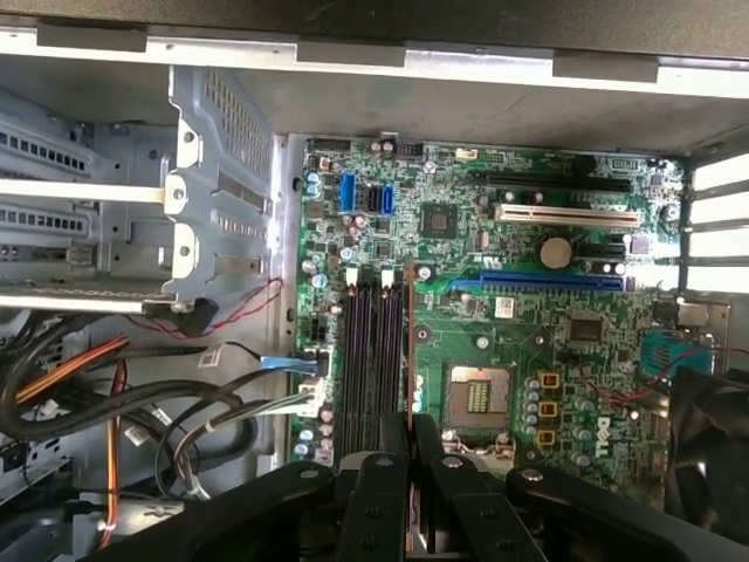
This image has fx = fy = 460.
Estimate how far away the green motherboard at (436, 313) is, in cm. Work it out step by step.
Physical size ≈ 23.2 cm
Edge pixels: (298, 304), (657, 329)
Size in the image = sqrt((657 - 298)^2 + (329 - 304)^2) = 360 px
Depth = focal length * physical size / size in the image = 460 * 23.2 / 360 = 29.6 cm
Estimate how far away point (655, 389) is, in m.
0.291
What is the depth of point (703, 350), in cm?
26.8
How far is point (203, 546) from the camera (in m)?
0.079
